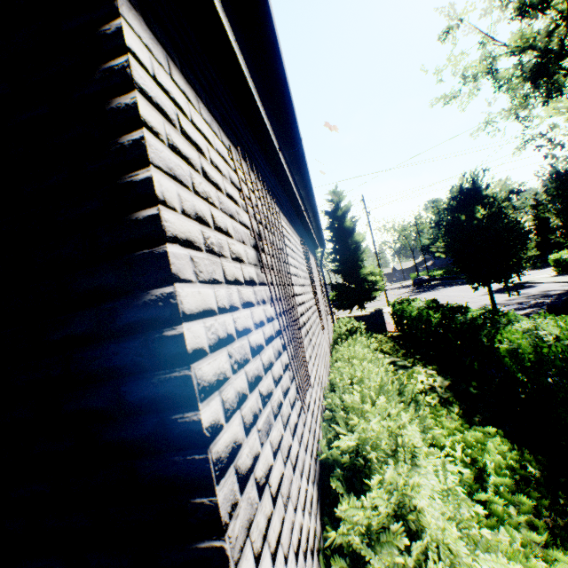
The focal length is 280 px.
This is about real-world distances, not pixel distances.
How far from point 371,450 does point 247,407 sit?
1.48 meters

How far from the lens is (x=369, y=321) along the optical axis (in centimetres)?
1553

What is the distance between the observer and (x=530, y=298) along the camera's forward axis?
16.7 m

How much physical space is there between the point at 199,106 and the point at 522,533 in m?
3.73

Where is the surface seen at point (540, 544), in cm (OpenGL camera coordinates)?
(195, -198, -216)

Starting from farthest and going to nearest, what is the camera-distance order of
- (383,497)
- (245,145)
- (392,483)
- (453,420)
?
(453,420) > (245,145) > (392,483) > (383,497)

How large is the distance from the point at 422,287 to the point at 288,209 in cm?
4730

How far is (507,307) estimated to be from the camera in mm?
15602

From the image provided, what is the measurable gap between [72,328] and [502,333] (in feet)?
19.7

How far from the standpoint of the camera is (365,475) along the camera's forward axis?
2.02 meters

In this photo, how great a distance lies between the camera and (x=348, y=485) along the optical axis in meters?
2.06

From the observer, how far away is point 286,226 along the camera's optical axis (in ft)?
12.0

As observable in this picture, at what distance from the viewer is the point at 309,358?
3.04m

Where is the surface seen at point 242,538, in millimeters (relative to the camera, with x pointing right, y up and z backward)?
(-125, -769, -858)

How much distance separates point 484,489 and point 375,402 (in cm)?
142

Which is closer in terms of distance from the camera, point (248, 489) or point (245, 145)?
point (248, 489)

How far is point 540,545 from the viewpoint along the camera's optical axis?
2.36 metres

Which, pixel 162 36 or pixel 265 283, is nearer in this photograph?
pixel 162 36

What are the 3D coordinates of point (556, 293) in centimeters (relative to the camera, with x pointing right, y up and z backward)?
(1595, -54, -1659)

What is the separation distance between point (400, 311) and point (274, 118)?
11329mm

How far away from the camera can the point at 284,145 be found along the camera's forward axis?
305cm

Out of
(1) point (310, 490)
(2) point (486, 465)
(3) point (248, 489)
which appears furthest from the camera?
(2) point (486, 465)

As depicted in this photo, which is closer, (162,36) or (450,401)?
(162,36)
